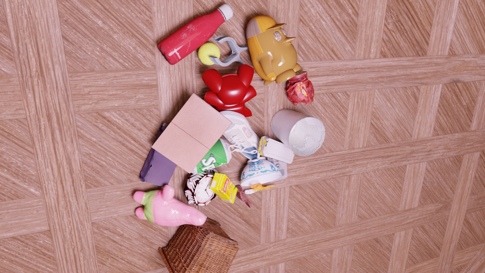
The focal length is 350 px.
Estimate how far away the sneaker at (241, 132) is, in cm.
109.7
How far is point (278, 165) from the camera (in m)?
1.26
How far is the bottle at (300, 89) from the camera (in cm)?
116.7
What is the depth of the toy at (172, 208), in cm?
110.5
